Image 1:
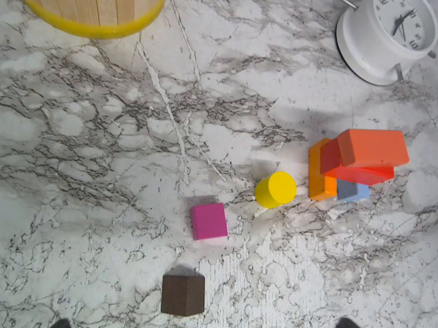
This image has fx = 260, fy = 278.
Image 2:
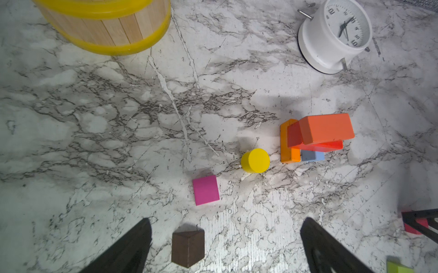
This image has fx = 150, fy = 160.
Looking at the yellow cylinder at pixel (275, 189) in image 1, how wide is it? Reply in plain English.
My estimate is 2.8 centimetres.
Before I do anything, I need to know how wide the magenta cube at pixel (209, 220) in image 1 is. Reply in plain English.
Something like 3.1 centimetres.
